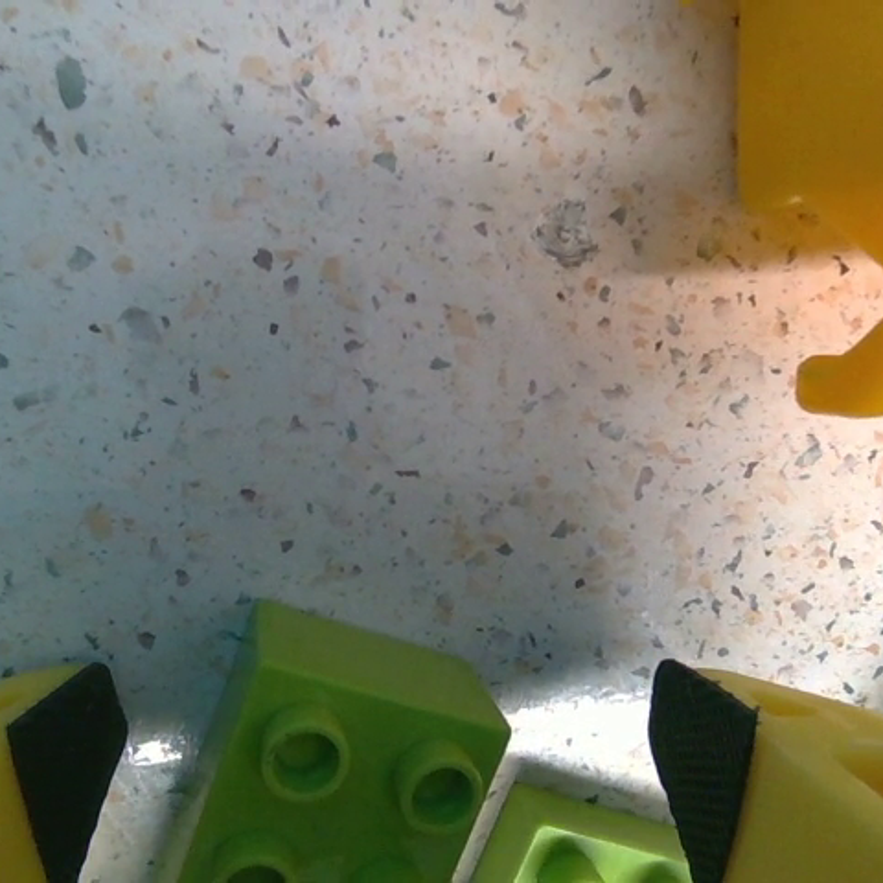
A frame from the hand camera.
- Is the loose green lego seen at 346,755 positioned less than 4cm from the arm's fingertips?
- yes
